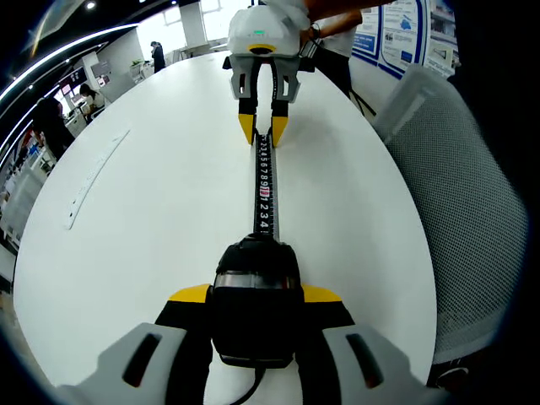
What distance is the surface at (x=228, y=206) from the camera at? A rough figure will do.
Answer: 0.19m
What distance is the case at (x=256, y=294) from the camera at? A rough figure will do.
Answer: 0.07m
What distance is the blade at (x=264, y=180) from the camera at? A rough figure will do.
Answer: 0.21m
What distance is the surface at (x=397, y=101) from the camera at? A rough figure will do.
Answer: 0.22m
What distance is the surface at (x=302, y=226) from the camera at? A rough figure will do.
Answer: 0.18m
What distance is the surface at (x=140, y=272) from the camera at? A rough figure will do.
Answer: 0.15m
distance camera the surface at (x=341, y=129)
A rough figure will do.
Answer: 0.28m
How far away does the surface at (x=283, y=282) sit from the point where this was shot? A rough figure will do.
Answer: 0.08m
